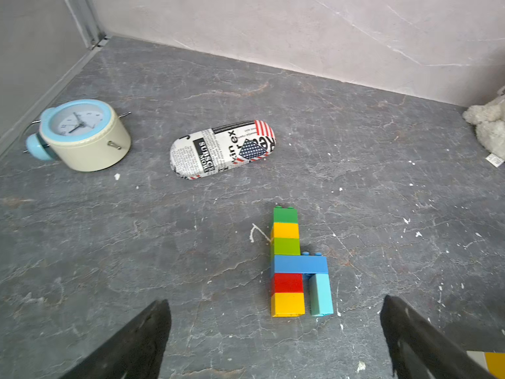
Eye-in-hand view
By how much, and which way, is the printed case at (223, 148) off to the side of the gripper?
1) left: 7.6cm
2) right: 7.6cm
1
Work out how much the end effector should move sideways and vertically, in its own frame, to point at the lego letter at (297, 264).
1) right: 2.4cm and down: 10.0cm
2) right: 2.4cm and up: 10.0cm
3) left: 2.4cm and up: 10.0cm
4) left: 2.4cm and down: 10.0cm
1
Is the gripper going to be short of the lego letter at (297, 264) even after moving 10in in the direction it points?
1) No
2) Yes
1
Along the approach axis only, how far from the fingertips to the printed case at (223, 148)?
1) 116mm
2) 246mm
2
